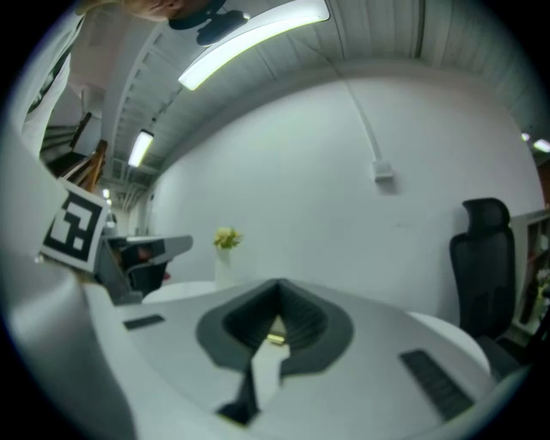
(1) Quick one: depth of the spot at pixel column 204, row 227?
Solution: 106 cm
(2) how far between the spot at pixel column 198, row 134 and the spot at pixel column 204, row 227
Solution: 141 cm
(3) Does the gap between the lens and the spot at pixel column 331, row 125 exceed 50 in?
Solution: No
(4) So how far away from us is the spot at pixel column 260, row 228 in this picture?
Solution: 78 cm
